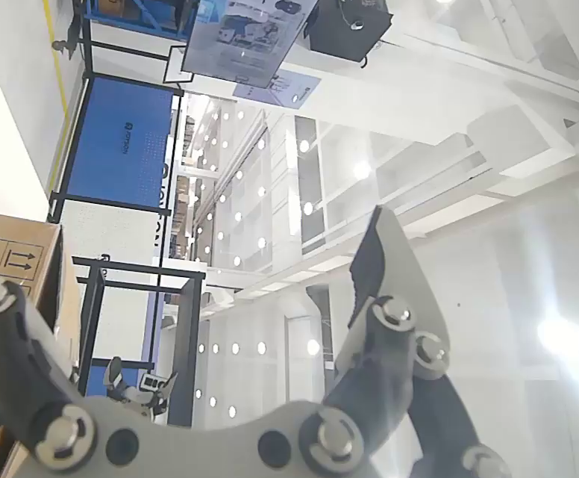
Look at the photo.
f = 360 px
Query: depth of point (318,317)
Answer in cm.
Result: 652.0 cm
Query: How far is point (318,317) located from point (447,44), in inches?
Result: 174.6 in
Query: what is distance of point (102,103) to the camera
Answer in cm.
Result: 344.6 cm
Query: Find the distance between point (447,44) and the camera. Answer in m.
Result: 4.685 m
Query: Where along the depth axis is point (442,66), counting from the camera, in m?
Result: 4.749 m
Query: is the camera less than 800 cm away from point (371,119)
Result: yes
